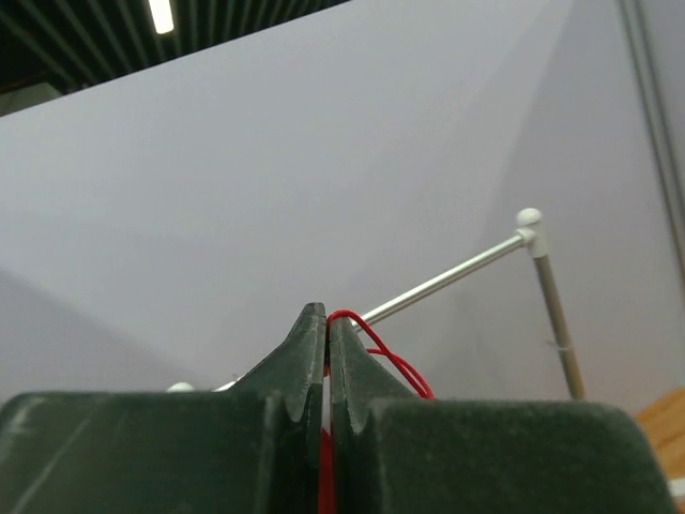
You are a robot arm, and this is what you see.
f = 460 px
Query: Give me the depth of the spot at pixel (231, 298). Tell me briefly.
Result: About 0.709 m from the camera.
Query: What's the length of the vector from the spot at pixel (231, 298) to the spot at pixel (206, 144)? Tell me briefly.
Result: Close to 0.234 m.
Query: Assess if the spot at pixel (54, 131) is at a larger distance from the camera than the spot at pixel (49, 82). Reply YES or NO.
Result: NO
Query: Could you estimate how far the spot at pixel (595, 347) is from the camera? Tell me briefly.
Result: Roughly 0.925 m.
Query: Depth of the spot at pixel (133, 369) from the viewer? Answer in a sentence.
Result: Its depth is about 0.678 m.
